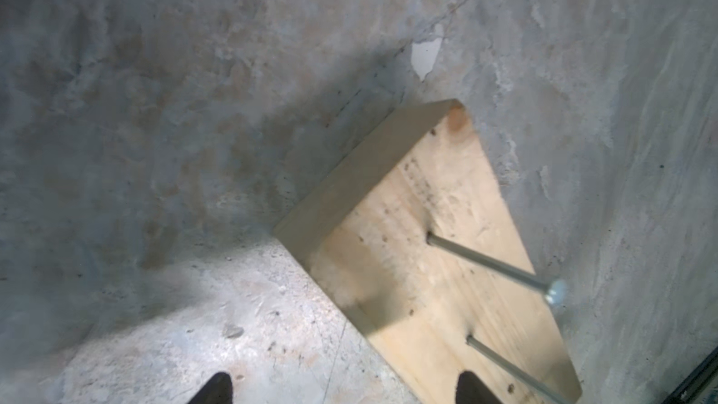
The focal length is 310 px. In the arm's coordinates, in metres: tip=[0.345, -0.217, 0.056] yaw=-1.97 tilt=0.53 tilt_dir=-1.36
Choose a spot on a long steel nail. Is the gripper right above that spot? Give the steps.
Long steel nail: at (486, 353)
Where the gripper would land: (297, 312)
Gap right in the image ≈ 0.073 m
Gap up in the image ≈ -0.015 m
Image right, in the arm's axes = (cos(yaw), sin(yaw)) = (cos(-1.97), sin(-1.97)) = (-0.389, -0.921)
Image up, in the arm's axes = (-sin(yaw), cos(yaw)) = (0.921, -0.389)
Move = gap right · image right + gap up · image up = 0.073 · (-0.389, -0.921) + (-0.015) · (0.921, -0.389) = (-0.042, -0.061) m
Target = tip + move = (0.345, -0.217) + (-0.042, -0.061) = (0.303, -0.278) m
Length of the move = √((-0.042)² + (-0.061)²) = 0.074 m
Lined up (within 0.02 m)? 0.074 ≥ 0.02, so no
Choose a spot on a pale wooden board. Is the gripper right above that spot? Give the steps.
Pale wooden board: at (413, 182)
Where the gripper would land: (297, 312)
Gap right in the image ≈ 0.031 m
Gap up in the image ≈ 0.056 m
Image right, in the arm's axes = (cos(yaw), sin(yaw)) = (cos(-1.97), sin(-1.97)) = (-0.389, -0.921)
Image up, in the arm's axes = (-sin(yaw), cos(yaw)) = (0.921, -0.389)
Move = gap right · image right + gap up · image up = 0.031 · (-0.389, -0.921) + 0.056 · (0.921, -0.389) = (0.040, -0.050) m
Target = tip + move = (0.345, -0.217) + (0.040, -0.050) = (0.385, -0.267) m
Length of the move = √(0.040² + (-0.050)²) = 0.064 m
Lined up (within 0.02 m)? 0.064 ≥ 0.02, so no
